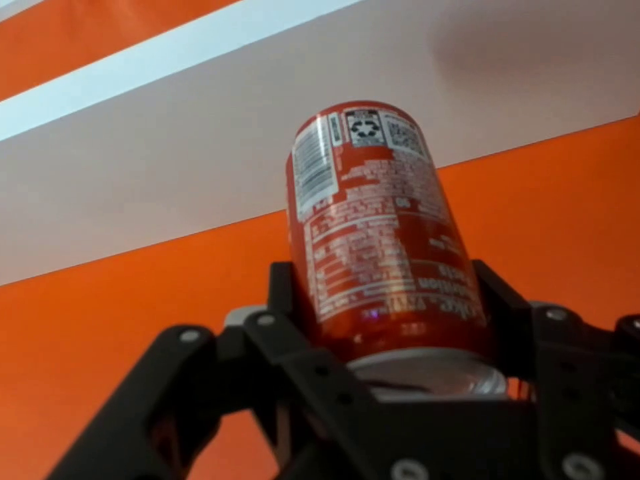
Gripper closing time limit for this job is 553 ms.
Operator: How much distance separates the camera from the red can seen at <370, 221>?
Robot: 14.2 cm
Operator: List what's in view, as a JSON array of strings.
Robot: ["red can", "black gripper", "orange and white background surface"]
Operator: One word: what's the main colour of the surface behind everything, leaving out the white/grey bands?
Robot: orange
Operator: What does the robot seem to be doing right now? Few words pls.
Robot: gripping a drink can
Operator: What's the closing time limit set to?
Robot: The gripper closing time limit is 553 ms.
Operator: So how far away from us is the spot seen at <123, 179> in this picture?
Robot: 32.1 cm
